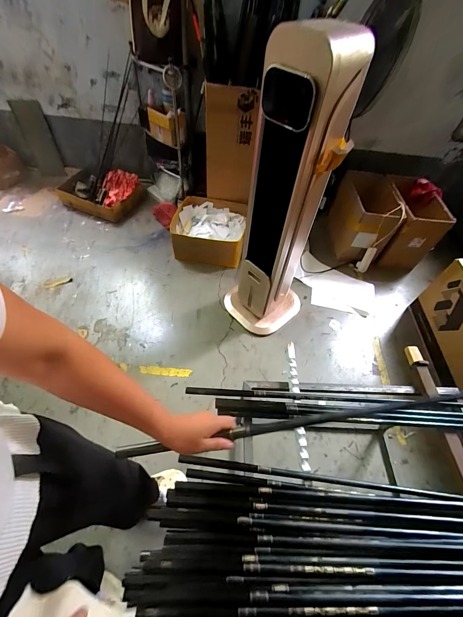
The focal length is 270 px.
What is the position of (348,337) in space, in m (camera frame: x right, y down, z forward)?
(0.633, 0.156, 1.445)

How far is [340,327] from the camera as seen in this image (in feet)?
4.831

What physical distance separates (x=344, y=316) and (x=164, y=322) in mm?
1017

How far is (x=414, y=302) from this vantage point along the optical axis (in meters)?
1.546

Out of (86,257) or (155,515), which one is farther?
(86,257)

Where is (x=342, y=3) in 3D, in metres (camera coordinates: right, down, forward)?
(0.432, -1.185, 1.033)

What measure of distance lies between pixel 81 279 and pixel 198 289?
693 millimetres

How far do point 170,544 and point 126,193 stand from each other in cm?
193.5

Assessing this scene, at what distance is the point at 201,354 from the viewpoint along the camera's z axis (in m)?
1.337

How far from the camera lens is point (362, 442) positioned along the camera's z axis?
1142mm

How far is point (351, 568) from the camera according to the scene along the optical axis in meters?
0.532

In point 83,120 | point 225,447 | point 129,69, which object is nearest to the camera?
point 225,447

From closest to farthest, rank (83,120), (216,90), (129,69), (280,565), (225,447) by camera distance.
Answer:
(225,447)
(280,565)
(216,90)
(129,69)
(83,120)

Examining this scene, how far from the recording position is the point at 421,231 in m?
1.500

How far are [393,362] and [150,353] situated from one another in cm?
127.2

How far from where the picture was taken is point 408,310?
1.546 meters

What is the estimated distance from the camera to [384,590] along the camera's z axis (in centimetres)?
50.8

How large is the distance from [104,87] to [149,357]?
1717mm

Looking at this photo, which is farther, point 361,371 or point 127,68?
point 127,68

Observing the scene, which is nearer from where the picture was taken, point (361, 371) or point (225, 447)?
point (225, 447)

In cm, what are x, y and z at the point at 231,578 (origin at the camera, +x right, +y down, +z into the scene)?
(0.0, 51.9, 51.2)

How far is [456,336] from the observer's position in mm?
1214

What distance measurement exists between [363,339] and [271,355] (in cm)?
53.2
